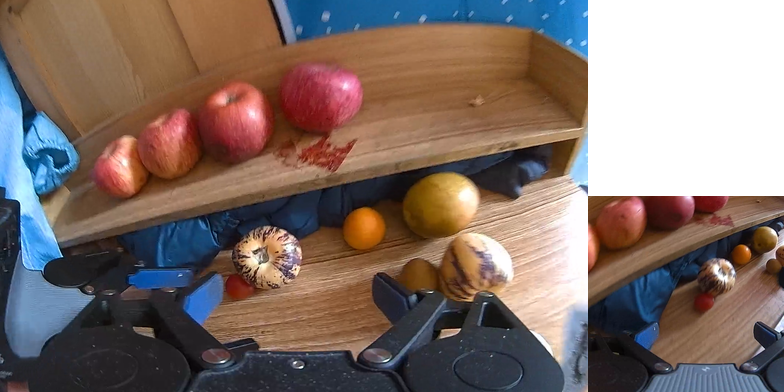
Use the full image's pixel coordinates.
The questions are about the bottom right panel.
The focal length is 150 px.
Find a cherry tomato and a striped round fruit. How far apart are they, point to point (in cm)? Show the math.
Cherry tomato: at (703, 301), depth ≈ 19.0 cm
Striped round fruit: at (716, 275), depth ≈ 18.0 cm
Difference in the image plane ≈ 3.6 cm
Depth difference = 19.0 - 18.0 = 1.0 cm
Distance = √(difference in the image plane² + depth difference²) = √(3.6² + 1.0²) = 3.7 cm
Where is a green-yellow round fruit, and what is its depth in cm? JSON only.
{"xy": [765, 239], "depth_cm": 25.0}
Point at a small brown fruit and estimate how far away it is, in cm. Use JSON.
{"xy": [773, 266], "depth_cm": 24.1}
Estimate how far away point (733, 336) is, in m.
0.18
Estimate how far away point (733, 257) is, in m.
0.25
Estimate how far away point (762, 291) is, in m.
0.23
